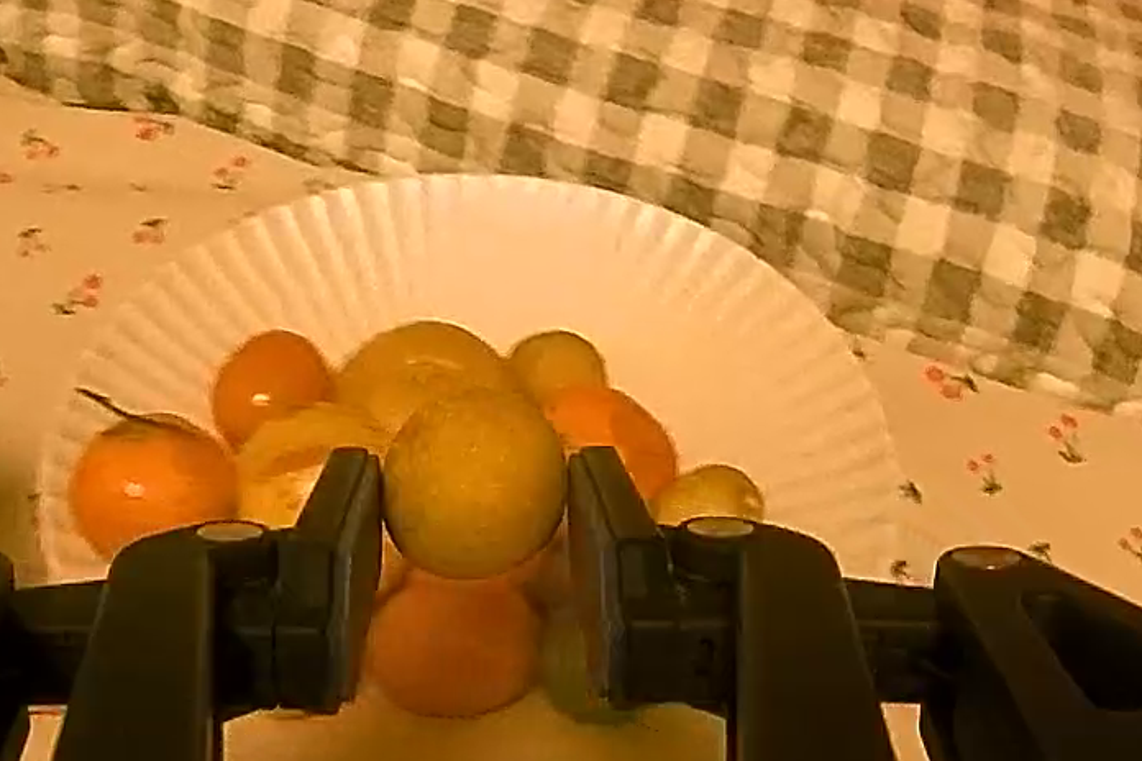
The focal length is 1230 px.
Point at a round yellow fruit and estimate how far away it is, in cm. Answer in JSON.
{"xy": [476, 483], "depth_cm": 12.5}
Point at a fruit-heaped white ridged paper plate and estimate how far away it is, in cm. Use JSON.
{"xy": [742, 345], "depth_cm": 28.7}
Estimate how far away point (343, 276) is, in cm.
30.8
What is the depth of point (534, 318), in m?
0.306
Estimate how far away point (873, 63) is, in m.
0.342
